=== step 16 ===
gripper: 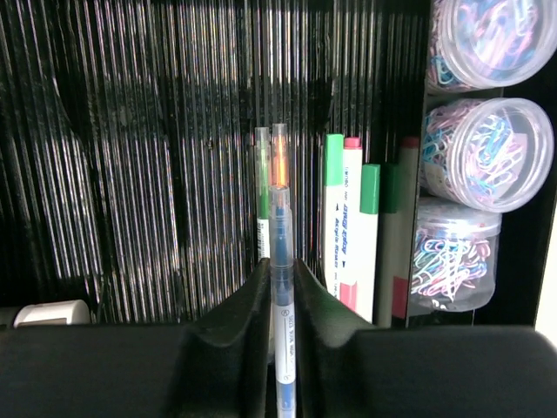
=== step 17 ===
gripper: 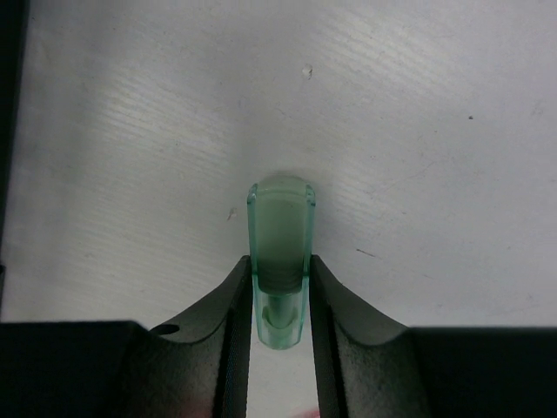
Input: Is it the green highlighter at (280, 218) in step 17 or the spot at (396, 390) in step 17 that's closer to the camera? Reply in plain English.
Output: Between the green highlighter at (280, 218) in step 17 and the spot at (396, 390) in step 17, the one that comes first in depth is the spot at (396, 390) in step 17.
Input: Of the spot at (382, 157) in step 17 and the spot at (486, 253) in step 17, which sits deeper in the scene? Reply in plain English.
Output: Between the spot at (486, 253) in step 17 and the spot at (382, 157) in step 17, the one that lies farther from the camera is the spot at (486, 253) in step 17.
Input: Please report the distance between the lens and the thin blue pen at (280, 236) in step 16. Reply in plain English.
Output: Seen from the camera, the thin blue pen at (280, 236) in step 16 lies at a depth of 134 mm.
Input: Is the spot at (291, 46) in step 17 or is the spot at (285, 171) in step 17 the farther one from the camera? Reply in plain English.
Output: Out of the spot at (291, 46) in step 17 and the spot at (285, 171) in step 17, the one further from the camera is the spot at (285, 171) in step 17.
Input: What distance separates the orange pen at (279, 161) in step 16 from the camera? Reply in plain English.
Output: Judging by eye, the orange pen at (279, 161) in step 16 is 197 mm from the camera.
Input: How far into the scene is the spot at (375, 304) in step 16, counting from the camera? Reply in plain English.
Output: The camera sees the spot at (375, 304) in step 16 at a depth of 229 mm.
